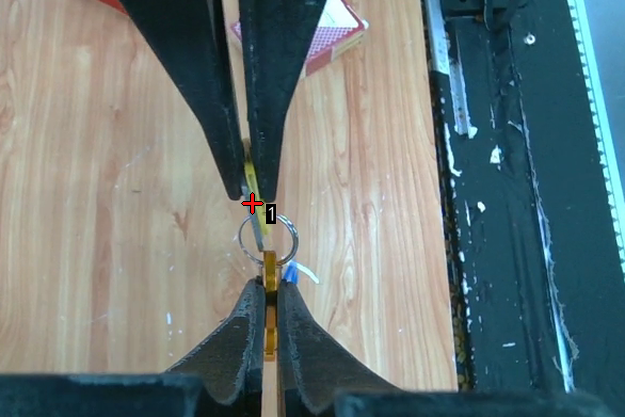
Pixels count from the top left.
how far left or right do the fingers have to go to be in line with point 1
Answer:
left: 7 millimetres
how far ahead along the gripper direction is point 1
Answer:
approx. 22 millimetres
